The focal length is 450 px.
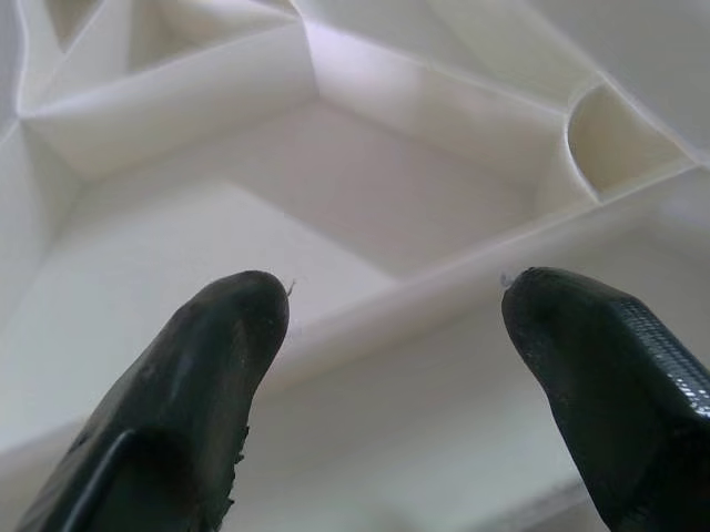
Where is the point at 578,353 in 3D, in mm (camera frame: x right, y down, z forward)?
(36, 14, 74)

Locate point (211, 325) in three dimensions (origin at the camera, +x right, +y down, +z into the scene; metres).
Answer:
(-0.022, 0.009, 0.069)

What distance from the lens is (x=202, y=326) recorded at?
69 mm

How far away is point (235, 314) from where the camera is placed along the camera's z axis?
0.245ft

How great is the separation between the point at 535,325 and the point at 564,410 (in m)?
0.02

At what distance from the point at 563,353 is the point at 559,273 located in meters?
0.02

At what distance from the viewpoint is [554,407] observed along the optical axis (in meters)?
0.09

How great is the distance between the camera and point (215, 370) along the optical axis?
0.07m

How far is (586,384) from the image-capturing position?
2.91 inches

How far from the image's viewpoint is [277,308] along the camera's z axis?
0.10 m

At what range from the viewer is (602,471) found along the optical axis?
0.230 feet

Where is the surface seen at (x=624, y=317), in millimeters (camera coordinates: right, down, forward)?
(40, 8, 67)

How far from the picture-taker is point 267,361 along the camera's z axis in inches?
3.60

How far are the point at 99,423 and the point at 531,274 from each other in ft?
0.26

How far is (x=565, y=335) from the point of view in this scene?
0.255 ft

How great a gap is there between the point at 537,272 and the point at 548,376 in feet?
0.07
